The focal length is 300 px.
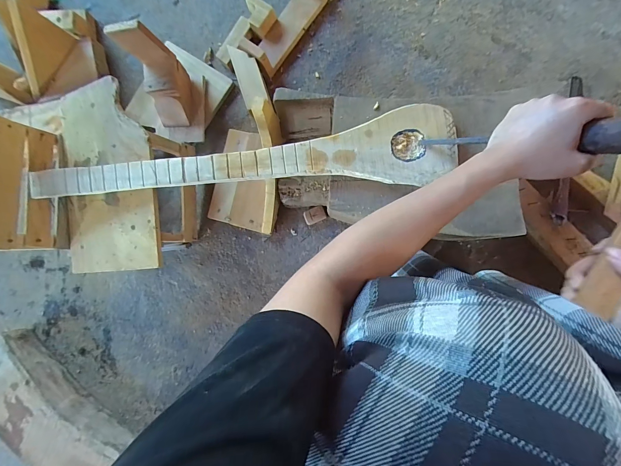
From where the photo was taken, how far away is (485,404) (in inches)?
5.41

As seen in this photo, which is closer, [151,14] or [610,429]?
[610,429]

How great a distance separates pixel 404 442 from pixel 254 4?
2.585 ft

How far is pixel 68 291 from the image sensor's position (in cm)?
74.1

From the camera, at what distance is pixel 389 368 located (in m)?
0.181

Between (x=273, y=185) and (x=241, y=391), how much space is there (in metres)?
0.464

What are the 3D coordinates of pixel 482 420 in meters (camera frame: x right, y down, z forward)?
(0.078, 0.085, 0.135)

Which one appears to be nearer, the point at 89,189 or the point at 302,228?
the point at 89,189

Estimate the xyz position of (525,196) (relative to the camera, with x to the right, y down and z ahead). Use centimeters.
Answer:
(38.6, -6.5, 53.7)

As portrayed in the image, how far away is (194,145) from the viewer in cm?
68.6

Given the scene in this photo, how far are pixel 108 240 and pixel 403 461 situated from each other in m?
0.553

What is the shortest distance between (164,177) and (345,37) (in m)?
0.491

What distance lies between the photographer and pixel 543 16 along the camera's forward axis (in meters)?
0.594

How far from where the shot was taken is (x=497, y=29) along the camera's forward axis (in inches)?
23.93

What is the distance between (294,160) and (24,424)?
822 millimetres

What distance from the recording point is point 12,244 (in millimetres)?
471

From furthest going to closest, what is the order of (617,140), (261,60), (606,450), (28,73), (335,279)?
(28,73), (261,60), (617,140), (335,279), (606,450)

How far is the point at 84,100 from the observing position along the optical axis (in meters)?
0.536

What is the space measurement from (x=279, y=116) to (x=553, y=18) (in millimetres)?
579

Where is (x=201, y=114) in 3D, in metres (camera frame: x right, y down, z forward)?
(-0.246, -0.269, 0.678)

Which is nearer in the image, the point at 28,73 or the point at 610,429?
the point at 610,429

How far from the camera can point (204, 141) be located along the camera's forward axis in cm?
68.4

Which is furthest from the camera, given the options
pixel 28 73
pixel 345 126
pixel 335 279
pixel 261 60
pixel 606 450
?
pixel 28 73
